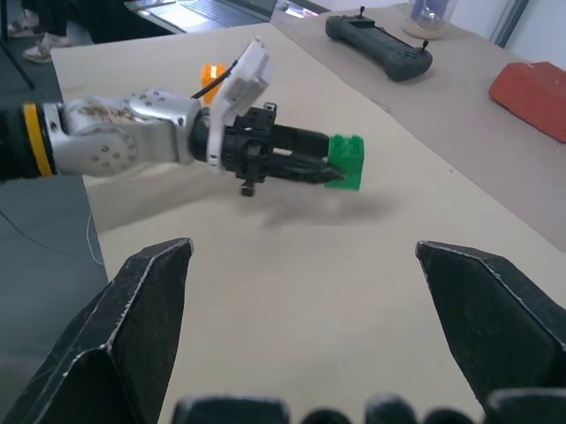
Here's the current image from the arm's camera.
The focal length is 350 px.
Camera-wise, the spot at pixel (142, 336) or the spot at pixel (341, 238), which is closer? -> The spot at pixel (142, 336).
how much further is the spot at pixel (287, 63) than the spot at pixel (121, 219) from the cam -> Roughly 0.252 meters.
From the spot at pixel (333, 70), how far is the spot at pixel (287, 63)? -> Roughly 0.077 meters.
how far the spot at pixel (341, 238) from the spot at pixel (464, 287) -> Roughly 0.249 meters.
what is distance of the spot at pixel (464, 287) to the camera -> Roughly 0.080 meters.
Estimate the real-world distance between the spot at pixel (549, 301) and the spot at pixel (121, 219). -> Roughly 0.329 meters.
